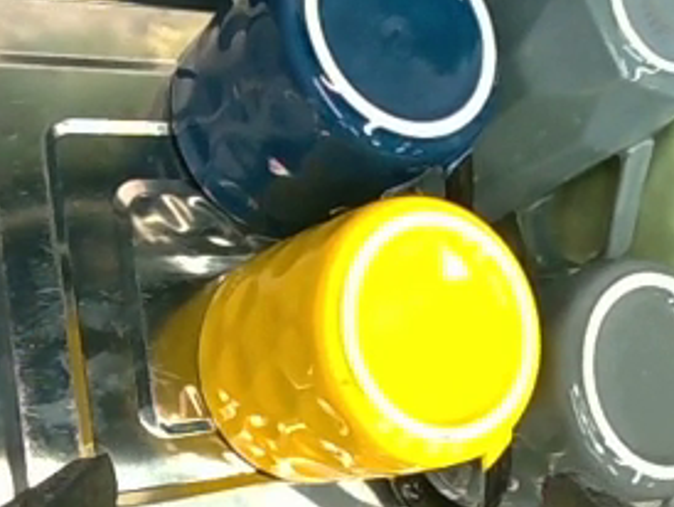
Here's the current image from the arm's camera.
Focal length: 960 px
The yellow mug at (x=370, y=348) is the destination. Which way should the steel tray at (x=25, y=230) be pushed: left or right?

Right.

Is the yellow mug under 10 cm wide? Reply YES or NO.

YES.

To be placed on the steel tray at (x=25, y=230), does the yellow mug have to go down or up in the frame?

Up.

